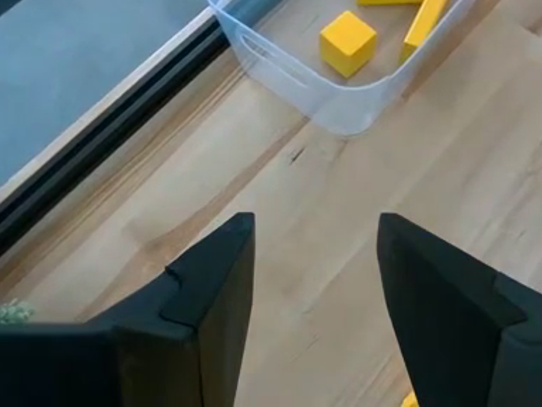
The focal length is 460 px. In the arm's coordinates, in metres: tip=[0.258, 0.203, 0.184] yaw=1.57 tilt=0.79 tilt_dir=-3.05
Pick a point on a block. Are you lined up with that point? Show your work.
Block: pixel (346, 37)
Where the gripper would land if it went straight down: (332, 320)
Offset right in the picture ~ 0.020 m
Offset up in the picture ~ 0.188 m
Picture right, in the arm's axes = (cos(yaw), sin(yaw)) = (cos(1.57), sin(1.57)) = (0.001, 1.000)
Picture up, in the arm's axes = (-sin(yaw), cos(yaw)) = (-1.000, 0.001)
Move = offset right * picture right + offset up * picture up = 0.020 * (0.001, 1.000) + 0.188 * (-1.000, 0.001) = (-0.188, 0.020) m
New position = tip + move = (0.258, 0.203) + (-0.188, 0.020) = (0.070, 0.223) m
Length of the move = sqrt((-0.188)**2 + 0.020**2) = 0.189 m
Lined up (within 0.02 m)? 0.189 >= 0.02, so no
